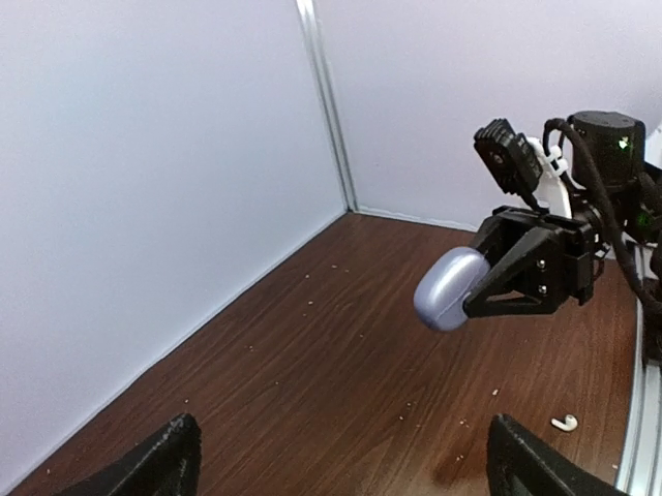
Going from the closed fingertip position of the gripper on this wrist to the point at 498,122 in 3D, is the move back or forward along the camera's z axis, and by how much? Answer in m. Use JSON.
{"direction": "forward", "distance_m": 0.121}

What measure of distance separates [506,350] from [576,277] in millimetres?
268

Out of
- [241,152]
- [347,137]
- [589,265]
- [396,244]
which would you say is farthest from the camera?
[347,137]

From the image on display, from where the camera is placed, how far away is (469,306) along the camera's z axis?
0.219 m

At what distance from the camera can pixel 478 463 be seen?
32.0 centimetres

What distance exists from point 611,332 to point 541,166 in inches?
14.59

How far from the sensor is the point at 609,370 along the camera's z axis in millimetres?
356

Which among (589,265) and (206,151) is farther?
(206,151)

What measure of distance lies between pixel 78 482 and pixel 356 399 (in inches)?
18.39

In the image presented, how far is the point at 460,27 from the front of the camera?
0.543 m

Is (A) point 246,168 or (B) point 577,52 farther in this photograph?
(A) point 246,168

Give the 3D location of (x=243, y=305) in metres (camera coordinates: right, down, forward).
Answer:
(-0.192, 0.094, 0.672)

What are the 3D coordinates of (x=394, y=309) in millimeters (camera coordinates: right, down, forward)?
(91, 85, 571)

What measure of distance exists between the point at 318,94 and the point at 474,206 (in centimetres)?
46.9

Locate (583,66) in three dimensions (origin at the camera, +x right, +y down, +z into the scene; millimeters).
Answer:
(427, -336, 442)

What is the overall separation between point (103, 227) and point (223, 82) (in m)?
0.363

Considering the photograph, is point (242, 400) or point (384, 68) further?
point (384, 68)

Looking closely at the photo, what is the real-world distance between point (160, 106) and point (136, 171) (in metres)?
0.124

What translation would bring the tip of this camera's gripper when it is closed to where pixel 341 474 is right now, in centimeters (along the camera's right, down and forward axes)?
(0.1, 19.6, 25.5)

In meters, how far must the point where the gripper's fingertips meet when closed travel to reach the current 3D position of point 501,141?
0.200

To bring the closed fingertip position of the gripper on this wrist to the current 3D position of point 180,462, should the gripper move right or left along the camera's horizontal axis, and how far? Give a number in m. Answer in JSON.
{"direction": "left", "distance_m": 0.046}

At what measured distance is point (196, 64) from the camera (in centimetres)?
55.3

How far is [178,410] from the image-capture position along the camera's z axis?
1.537 feet

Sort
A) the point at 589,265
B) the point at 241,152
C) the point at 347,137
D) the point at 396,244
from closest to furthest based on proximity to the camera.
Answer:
the point at 589,265 → the point at 241,152 → the point at 396,244 → the point at 347,137

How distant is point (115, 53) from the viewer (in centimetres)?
43.0

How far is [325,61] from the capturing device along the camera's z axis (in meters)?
0.771

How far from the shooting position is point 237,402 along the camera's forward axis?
0.468 m
